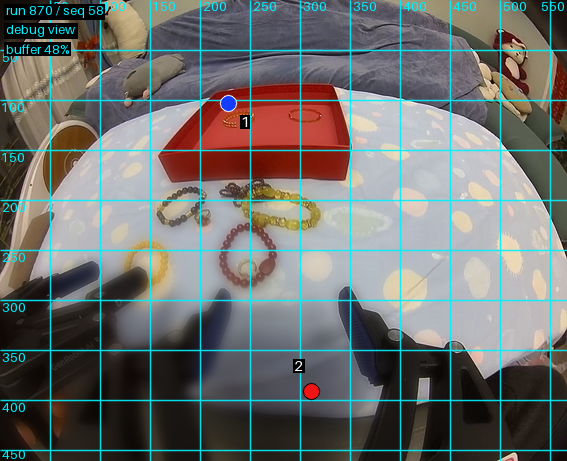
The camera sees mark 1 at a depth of 387mm.
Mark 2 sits 137mm from the camera.
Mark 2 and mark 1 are 491mm apart.
